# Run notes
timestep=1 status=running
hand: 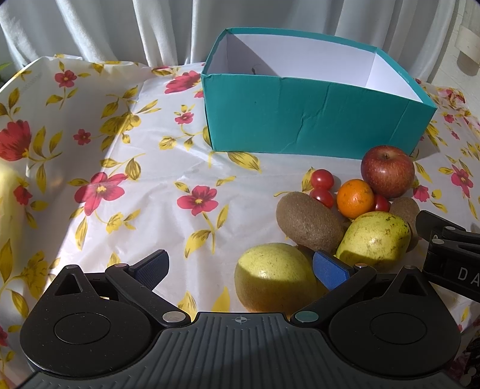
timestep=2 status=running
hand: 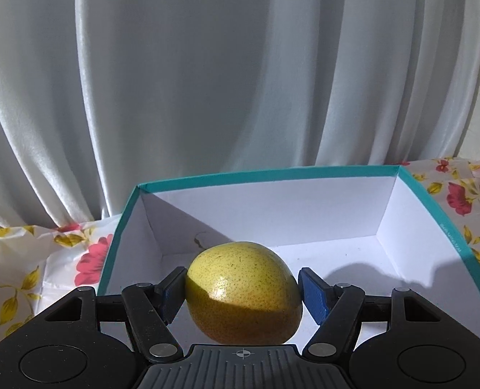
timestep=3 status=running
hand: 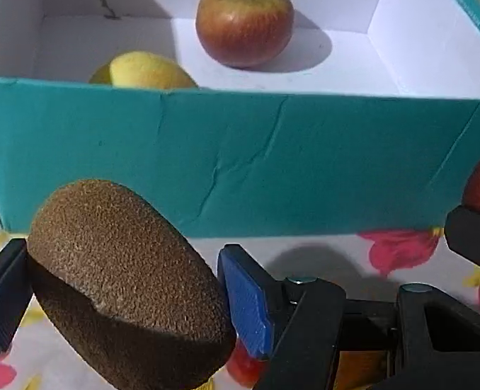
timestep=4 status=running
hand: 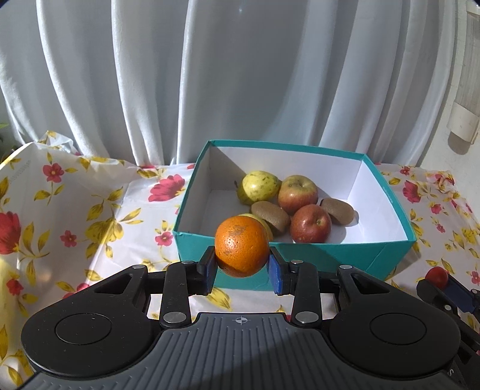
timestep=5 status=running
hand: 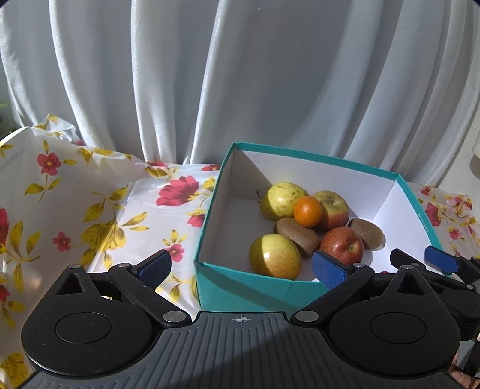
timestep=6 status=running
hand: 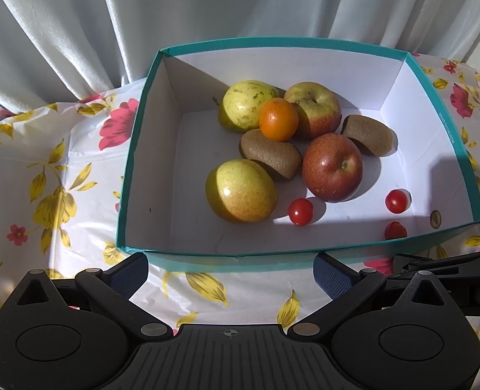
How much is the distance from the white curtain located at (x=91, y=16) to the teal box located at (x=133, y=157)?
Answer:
23.7 centimeters
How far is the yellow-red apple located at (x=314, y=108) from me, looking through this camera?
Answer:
24.7 centimeters
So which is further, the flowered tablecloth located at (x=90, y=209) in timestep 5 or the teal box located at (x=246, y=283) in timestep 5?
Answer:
the flowered tablecloth
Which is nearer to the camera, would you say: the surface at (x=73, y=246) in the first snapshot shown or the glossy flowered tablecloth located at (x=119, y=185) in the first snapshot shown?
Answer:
the surface at (x=73, y=246) in the first snapshot shown
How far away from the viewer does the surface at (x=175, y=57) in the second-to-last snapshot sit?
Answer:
29.5 centimeters
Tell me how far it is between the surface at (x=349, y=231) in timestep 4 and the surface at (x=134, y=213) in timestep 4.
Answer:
38.4 centimeters
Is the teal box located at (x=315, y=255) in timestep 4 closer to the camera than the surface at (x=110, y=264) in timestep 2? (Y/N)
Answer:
N
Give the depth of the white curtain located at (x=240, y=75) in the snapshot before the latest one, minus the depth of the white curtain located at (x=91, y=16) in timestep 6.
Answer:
9.3 centimeters
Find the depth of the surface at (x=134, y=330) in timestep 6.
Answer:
5.8 centimeters
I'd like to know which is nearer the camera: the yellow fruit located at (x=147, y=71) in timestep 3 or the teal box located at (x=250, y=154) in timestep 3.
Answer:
the teal box
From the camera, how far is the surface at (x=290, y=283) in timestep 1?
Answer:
14.4 centimeters
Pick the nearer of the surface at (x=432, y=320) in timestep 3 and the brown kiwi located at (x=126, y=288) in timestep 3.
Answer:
the surface at (x=432, y=320) in timestep 3
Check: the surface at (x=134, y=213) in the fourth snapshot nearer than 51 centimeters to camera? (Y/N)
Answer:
Y
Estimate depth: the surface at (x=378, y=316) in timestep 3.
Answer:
9.5 centimeters
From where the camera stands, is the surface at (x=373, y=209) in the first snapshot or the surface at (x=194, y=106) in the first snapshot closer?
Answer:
the surface at (x=373, y=209) in the first snapshot
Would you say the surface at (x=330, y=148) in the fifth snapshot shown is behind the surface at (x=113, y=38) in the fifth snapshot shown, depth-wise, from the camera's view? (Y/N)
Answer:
Y
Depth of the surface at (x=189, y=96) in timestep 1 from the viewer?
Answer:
36.5 centimeters
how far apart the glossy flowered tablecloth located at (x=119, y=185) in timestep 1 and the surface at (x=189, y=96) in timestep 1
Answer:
20.6 centimeters
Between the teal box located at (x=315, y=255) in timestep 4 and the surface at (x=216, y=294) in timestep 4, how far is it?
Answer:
13.8 centimeters
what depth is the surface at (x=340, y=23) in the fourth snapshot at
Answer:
32.3 centimeters
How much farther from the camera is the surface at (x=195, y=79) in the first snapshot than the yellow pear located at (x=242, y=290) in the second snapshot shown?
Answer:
29.0 centimeters
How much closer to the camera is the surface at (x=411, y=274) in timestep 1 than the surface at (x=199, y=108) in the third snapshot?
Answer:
13.1 centimeters
